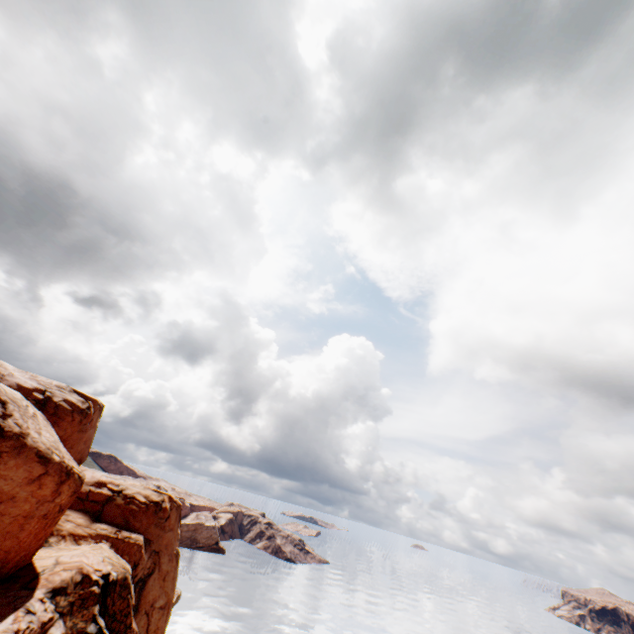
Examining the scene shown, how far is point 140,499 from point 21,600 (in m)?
23.6

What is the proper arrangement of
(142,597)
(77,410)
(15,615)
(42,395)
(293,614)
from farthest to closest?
(293,614) > (142,597) > (77,410) > (42,395) > (15,615)

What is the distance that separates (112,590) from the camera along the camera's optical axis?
25.2m

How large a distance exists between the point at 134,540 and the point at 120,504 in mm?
5046

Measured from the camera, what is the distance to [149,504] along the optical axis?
42.8m

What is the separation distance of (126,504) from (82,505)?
16.1 ft

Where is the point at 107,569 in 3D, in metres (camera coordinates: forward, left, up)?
(25.94, 17.14, -20.63)

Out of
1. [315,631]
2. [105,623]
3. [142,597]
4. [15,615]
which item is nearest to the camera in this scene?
[15,615]

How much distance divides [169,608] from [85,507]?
60.5ft

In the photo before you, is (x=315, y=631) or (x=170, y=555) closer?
(x=170, y=555)

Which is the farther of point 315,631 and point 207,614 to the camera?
point 315,631

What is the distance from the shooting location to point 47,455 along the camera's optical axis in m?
25.6

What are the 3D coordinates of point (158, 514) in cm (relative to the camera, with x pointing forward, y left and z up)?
(4319, 2153, -2692)

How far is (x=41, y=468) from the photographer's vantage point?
82.0 ft

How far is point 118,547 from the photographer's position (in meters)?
36.2

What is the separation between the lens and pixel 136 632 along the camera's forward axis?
32219mm

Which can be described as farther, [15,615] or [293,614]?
[293,614]

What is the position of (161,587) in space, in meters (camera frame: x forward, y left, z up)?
(41.44, 20.27, -35.42)

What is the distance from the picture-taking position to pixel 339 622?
241ft

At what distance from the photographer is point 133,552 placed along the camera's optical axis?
120ft

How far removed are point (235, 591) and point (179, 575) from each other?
14.1 metres

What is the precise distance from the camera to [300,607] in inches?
3002

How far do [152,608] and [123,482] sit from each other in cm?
1553
